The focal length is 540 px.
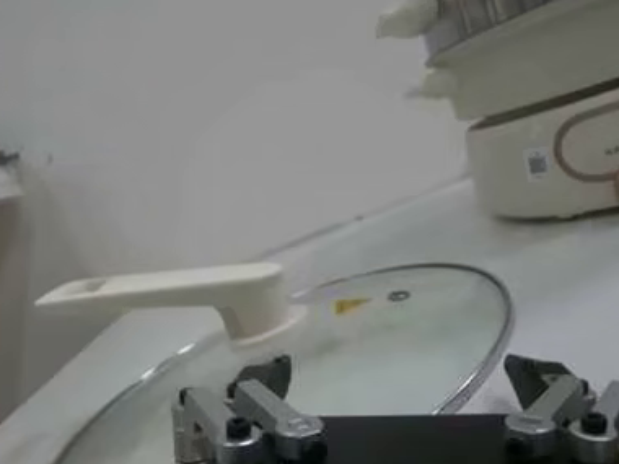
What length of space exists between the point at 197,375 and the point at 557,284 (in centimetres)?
24.9

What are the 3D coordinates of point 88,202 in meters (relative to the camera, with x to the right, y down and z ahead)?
(-0.293, -0.039, 0.756)

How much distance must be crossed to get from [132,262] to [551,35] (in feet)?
2.018

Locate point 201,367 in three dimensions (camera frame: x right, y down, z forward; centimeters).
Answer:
(-7.8, 9.8, 39.9)

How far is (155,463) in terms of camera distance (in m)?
0.285

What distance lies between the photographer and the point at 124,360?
51.8cm

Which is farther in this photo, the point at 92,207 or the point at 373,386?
the point at 92,207

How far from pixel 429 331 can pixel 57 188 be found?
2.015 ft

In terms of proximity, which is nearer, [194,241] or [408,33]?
[408,33]

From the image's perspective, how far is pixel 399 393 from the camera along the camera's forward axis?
0.248 metres

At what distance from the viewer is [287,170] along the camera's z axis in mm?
752

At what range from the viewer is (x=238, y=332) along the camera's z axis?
32.8cm

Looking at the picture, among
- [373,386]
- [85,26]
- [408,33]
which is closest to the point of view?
[373,386]

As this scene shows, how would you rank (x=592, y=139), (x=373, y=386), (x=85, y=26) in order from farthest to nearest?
(x=85, y=26), (x=592, y=139), (x=373, y=386)

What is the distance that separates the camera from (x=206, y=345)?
451 mm

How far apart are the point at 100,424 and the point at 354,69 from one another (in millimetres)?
540

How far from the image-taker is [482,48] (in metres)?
0.377

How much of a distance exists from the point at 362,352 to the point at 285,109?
1.638 ft

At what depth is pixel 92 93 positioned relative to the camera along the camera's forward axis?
0.729 m

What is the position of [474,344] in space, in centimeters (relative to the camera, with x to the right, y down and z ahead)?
(8.5, 5.8, 26.8)

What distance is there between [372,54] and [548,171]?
1.366 feet

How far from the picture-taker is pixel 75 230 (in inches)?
30.02

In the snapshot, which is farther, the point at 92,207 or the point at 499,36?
the point at 92,207
